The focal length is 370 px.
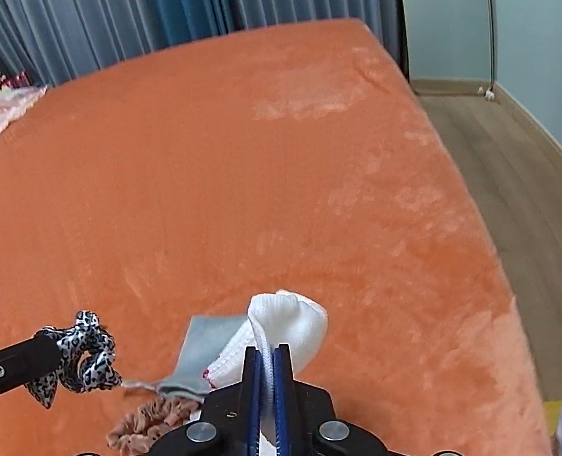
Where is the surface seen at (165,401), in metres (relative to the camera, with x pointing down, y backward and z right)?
(0.139, -0.266, -0.093)

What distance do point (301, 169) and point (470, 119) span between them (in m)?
1.398

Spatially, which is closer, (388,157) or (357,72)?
(388,157)

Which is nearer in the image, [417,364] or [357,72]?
[417,364]

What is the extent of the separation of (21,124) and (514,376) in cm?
158.0

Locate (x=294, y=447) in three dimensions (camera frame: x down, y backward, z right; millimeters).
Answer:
(49, -74, 3)

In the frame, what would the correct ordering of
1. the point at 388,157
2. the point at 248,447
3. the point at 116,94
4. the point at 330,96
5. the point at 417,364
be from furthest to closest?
the point at 116,94 > the point at 330,96 > the point at 388,157 > the point at 417,364 > the point at 248,447

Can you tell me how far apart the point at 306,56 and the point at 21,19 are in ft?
6.123

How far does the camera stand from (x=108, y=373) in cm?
15.7

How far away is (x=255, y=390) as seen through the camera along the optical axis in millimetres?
96

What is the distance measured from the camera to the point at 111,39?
172.4 centimetres

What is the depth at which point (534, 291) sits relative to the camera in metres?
0.826

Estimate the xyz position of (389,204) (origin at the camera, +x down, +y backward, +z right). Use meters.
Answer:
(-0.029, -0.420, 0.126)

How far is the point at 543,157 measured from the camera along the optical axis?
1.246 meters

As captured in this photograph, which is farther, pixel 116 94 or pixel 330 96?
pixel 116 94

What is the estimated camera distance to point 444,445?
0.218 m

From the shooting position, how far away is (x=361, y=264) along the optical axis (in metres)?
0.361

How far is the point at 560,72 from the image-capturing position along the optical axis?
1.060 m

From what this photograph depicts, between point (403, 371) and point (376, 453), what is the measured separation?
0.226 meters

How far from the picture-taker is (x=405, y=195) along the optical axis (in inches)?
16.87

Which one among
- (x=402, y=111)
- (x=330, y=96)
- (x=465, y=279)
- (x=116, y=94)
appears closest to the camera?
(x=465, y=279)

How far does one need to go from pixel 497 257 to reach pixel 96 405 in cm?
43.9

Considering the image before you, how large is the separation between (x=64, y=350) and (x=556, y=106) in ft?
5.514
